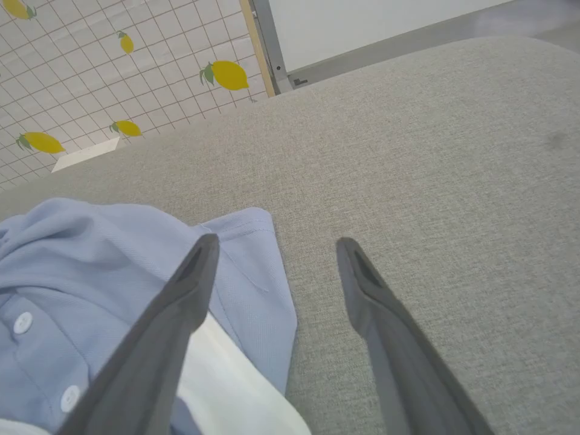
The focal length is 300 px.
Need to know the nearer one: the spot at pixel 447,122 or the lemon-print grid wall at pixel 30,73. I'd say the spot at pixel 447,122.
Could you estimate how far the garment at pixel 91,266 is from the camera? 175 mm.
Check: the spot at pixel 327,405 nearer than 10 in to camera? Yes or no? Yes
